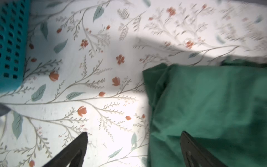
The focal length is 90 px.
Determine whether the spot at pixel (82, 82) is positioned at a distance of less than 30 cm from the camera.
A. Yes
B. No
A

How long would a straight line from the spot at pixel (82, 82) to the spot at pixel (69, 68) be?
A. 1.7 cm
B. 5.8 cm
C. 3.1 cm
D. 10.8 cm
C

I'd like the distance from the camera to the spot at pixel (69, 68).
A. 1.7 cm
B. 7.7 cm
C. 16.4 cm
D. 3.6 cm
C

Give me the range from the camera to the spot at pixel (34, 39).
A. 119.5 cm
B. 61.5 cm
C. 16.3 cm
D. 31.6 cm
C

Work out how much farther the spot at pixel (160, 25) lies from the camera than the spot at pixel (92, 123) does.
A. 1.8 cm
B. 3.1 cm
B

